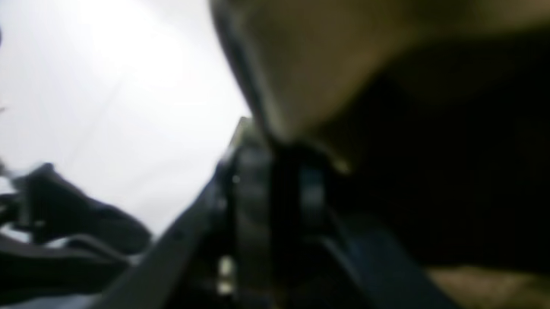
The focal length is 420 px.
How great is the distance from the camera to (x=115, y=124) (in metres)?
0.36

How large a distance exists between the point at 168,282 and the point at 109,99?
1.122 feet

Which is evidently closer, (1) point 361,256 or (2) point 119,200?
(1) point 361,256

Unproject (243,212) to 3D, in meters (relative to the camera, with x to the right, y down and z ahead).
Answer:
(-0.007, 0.013, 0.091)

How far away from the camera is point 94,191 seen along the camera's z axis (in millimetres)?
337

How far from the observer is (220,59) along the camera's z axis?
338 millimetres

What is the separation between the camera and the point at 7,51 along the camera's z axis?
1.626 feet

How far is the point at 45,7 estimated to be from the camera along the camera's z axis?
1.629 ft

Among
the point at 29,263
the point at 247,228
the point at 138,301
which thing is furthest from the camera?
the point at 29,263

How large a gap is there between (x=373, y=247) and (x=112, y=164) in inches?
11.96

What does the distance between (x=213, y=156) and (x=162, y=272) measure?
229 mm

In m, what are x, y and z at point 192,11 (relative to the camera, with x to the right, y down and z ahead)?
(-0.072, -0.123, 0.378)

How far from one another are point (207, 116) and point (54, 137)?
0.556ft

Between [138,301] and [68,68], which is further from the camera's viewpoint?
[68,68]

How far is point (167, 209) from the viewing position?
0.978 feet

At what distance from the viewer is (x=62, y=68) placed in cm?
43.1

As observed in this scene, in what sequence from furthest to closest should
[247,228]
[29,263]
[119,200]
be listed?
[119,200] → [29,263] → [247,228]

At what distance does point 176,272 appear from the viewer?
72 mm

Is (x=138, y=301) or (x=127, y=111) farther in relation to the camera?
(x=127, y=111)

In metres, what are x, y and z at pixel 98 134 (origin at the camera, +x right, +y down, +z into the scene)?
(-0.153, -0.017, 0.365)

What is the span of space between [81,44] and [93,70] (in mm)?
47

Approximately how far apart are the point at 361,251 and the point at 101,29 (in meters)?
0.42

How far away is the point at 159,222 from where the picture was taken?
0.30 m
